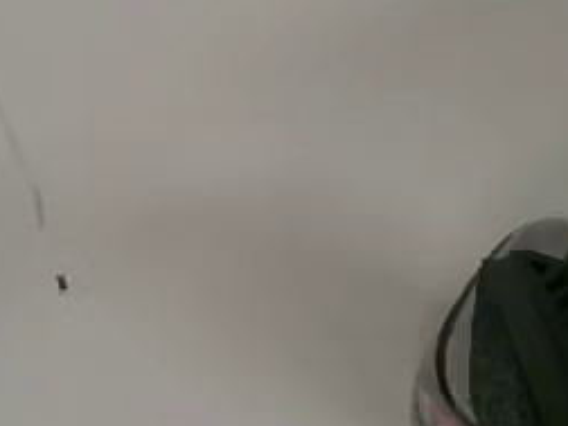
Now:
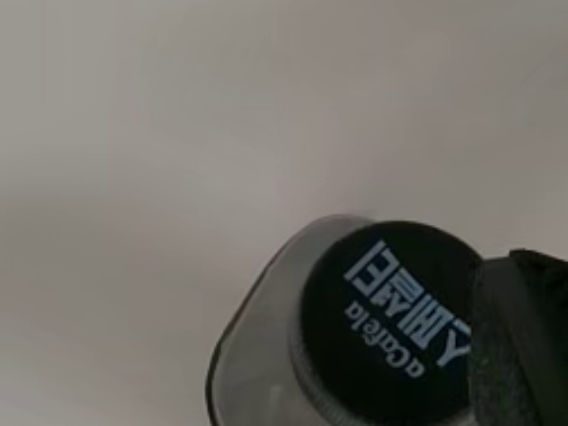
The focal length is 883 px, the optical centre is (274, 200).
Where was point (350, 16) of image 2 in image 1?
[511, 46]
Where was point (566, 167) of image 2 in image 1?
out of view
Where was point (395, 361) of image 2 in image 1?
out of view
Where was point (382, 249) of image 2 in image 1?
out of view
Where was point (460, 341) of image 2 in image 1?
out of view
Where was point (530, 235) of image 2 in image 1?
out of view
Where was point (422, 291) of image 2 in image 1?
out of view
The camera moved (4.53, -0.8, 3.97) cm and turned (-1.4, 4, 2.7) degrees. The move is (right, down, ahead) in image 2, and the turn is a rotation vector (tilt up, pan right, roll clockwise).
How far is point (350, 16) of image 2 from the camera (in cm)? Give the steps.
In image 1: (511, 46)
Lens distortion: small
With the camera's turn undone = (511, 46) rotated by (1.4, -4, -2.7) degrees = (439, 17)
Shift in x = 439 - 350 = 89 px
Pixels from centre = 439 - 274 = 165 px
Depth = (focal length * move right - pixels from centre * move ahead) / shift = (883 * 4.53 - 165 * 3.97) / 89 = (3999.99 - 655.05) / 89 = 3344.94 / 89 = 37.6 cm
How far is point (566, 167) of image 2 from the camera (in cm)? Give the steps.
In image 1: out of view, so can't triangulate
Depth by eye: about 34.7 cm
